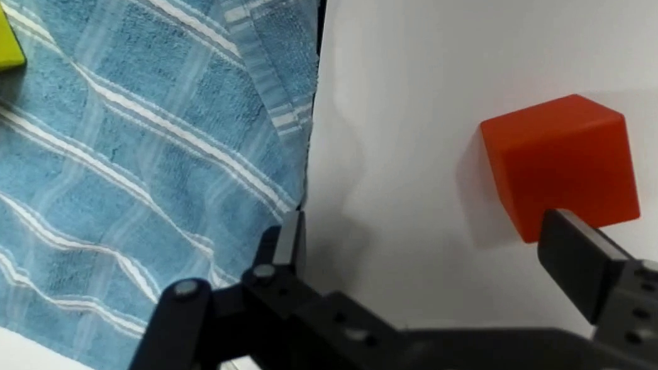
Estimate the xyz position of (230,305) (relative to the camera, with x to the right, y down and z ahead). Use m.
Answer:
(-0.025, 0.031, 0.111)

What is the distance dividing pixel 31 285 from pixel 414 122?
279mm

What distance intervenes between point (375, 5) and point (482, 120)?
0.083 meters

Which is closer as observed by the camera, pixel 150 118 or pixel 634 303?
pixel 634 303

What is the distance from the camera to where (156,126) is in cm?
24.5

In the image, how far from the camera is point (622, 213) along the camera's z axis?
186 millimetres

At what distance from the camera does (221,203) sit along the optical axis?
25.1 cm

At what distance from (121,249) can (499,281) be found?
0.238 metres

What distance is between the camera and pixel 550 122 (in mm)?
188

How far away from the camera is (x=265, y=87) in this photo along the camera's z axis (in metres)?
0.225

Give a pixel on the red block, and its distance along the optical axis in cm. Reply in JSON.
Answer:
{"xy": [562, 167], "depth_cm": 18.1}

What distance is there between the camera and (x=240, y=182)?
0.838 ft

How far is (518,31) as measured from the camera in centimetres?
20.9

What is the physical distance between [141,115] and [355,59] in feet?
0.403

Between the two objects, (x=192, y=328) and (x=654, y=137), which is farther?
(x=654, y=137)

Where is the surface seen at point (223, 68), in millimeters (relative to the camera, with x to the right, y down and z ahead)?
(-58, -64, 234)

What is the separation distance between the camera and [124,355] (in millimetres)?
325

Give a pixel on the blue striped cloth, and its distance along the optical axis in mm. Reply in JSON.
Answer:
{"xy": [128, 104], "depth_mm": 239}

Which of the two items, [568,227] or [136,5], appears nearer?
[568,227]
